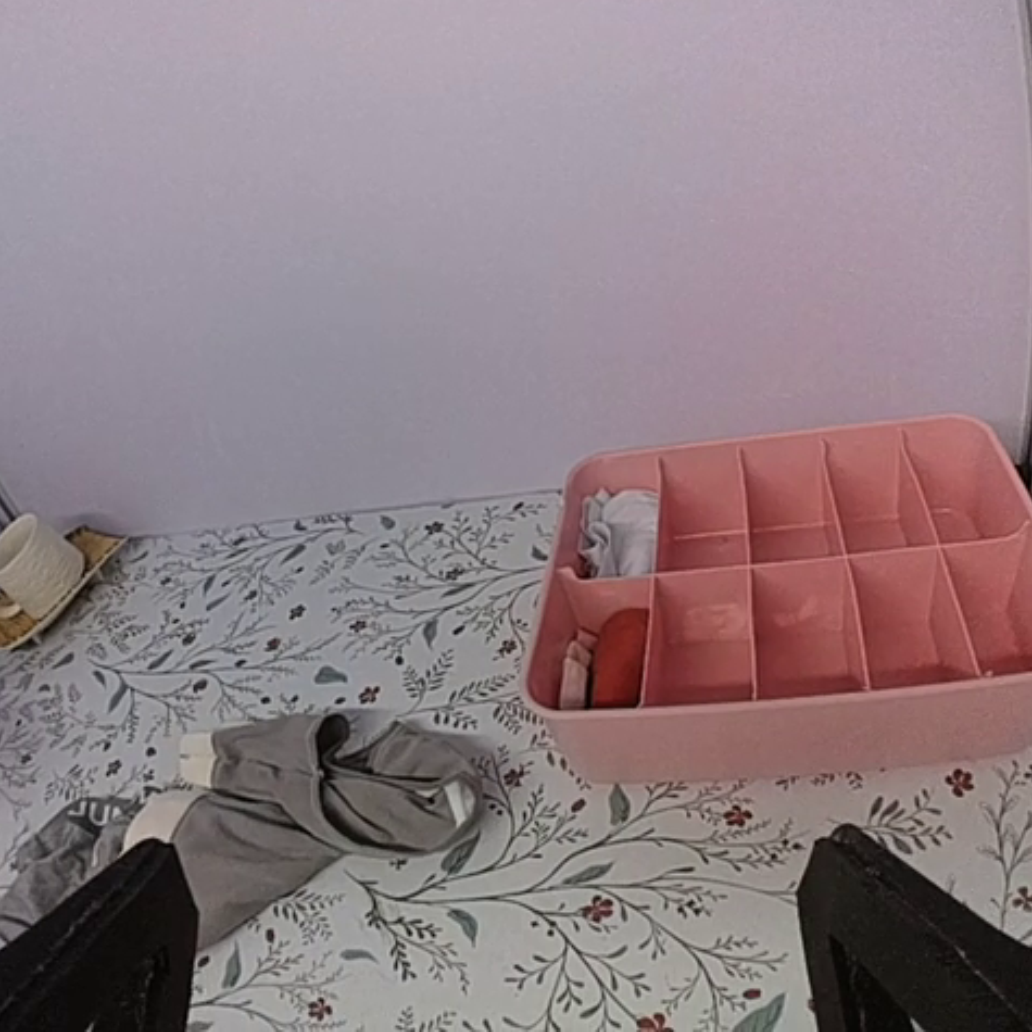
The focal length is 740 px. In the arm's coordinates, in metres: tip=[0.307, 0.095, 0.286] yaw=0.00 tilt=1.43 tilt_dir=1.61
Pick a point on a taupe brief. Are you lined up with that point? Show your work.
Taupe brief: pixel (311, 804)
Spot straight below the gripper: below the image
Offset right in the image: about -0.188 m
Offset up in the image: about 0.195 m
Image right, in the arm's axes = (cos(yaw), sin(yaw)) = (cos(0.00), sin(0.00)) = (1.000, 0.000)
Image up, in the arm's axes = (-sin(yaw), cos(yaw)) = (0.000, 1.000)
Move = offset right * image right + offset up * image up = -0.188 * (1.000, 0.000) + 0.195 * (0.000, 1.000) = (-0.188, 0.195) m
Goal = tip + move = (0.307, 0.095) + (-0.188, 0.195) = (0.119, 0.290) m
Length of the move = sqrt((-0.188)^2 + 0.195^2) = 0.271 m
Lined up (within 0.02 m)? 0.271 >= 0.02, so no
